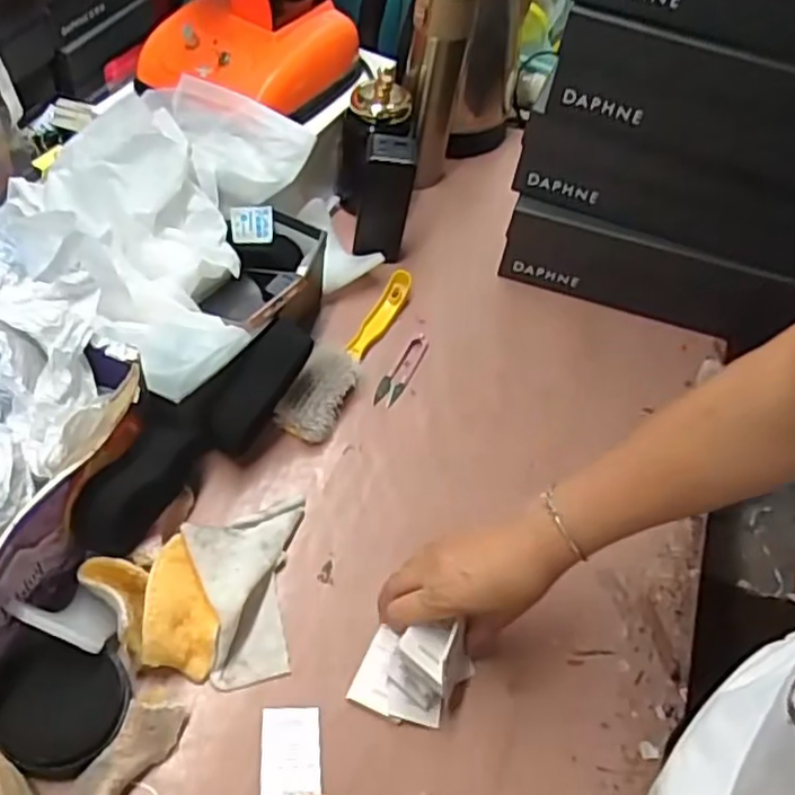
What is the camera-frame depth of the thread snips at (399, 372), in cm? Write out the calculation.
Edges: (425, 335), (379, 405)
Actual size across the line of sight ~ 8.5 cm
Size in pixels = sqrt((425 - 379)**2 + (405 - 335)**2) = 84 px
Focal length ~ 750 px
Distance = focal length * actual size / size in pixels = 750 * 8.5 / 84 = 75.9 cm
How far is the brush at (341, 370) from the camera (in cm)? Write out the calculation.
Edges: (405, 270), (293, 437)
Actual size across the line of sight ~ 20.4 cm
Size in pixels = sqrt((405 - 293)**2 + (437 - 270)**2) = 201 px
Distance = focal length * actual size / size in pixels = 750 * 20.4 / 201 = 76.1 cm
